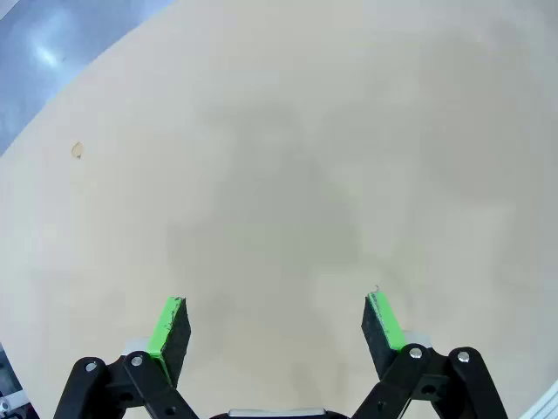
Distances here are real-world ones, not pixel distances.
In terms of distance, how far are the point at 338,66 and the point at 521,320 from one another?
29.8cm

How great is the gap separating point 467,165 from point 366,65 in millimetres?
131

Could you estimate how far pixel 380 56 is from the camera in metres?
0.267

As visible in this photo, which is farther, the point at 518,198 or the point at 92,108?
the point at 92,108

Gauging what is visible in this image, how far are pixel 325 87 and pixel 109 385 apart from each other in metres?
0.270

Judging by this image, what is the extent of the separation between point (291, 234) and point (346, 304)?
0.238ft

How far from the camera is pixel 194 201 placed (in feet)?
0.878

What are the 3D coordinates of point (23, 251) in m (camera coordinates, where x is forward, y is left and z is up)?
(0.284, 0.300, -0.044)

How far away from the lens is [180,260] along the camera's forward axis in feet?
0.862

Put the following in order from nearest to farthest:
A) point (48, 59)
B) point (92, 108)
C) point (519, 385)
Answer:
point (519, 385) < point (92, 108) < point (48, 59)

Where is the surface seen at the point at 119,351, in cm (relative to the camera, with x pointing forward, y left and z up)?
(25.9, 15.3, -13.2)

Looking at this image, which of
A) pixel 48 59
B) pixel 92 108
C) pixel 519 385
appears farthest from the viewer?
pixel 48 59

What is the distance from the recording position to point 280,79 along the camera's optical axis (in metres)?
0.273

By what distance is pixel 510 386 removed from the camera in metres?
0.215

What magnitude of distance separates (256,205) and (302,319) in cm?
10.1

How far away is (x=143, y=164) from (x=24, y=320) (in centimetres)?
24.7

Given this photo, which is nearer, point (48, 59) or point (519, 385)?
point (519, 385)

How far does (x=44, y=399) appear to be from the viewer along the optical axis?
262 mm

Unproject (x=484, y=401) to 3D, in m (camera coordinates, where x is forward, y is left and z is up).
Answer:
(0.069, -0.062, -0.057)

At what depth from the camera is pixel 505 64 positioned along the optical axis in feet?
0.830

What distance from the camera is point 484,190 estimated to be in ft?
0.795

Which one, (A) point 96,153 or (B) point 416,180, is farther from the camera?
(A) point 96,153

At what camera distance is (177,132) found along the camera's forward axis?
27.7 cm
